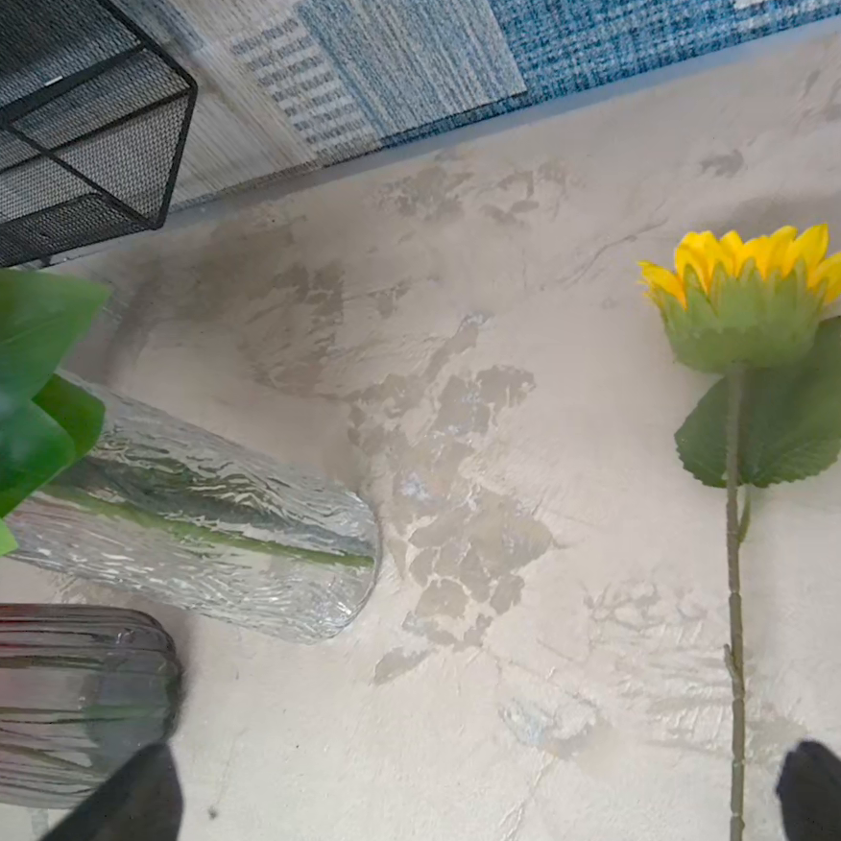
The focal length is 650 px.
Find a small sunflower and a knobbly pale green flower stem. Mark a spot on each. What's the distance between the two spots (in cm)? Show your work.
Small sunflower: pixel (743, 297), depth: about 26.4 cm
Knobbly pale green flower stem: pixel (736, 372), depth: about 29.3 cm
Offset across the image: about 2.8 cm
Depth offset = 29.3 - 26.4 = 2.9 cm
Straight-line distance = sqrt(offset across the image^2 + depth offset^2) = sqrt(2.8^2 + 2.9^2) = 4.0 cm
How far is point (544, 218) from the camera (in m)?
0.402
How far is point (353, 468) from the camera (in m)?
0.398
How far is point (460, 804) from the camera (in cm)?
29.5
